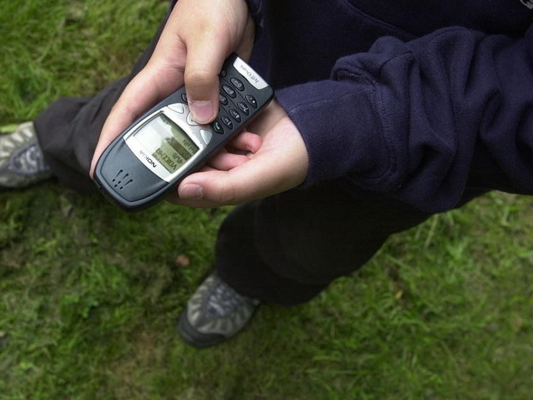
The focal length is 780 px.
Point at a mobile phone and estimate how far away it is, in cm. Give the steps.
Position in the image: (177, 139)
Opposite edges: (104, 193), (263, 79)
Span in pixels = √((263 - 104)² + (193 - 79)²) = 196 px
Real span ≈ 12.0 cm
Depth = focal length · real span / span in pixels = 780 · 12.0 / 196 = 47.8 cm
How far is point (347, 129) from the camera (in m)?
0.437
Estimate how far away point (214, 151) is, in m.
0.478
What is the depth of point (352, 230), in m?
0.524
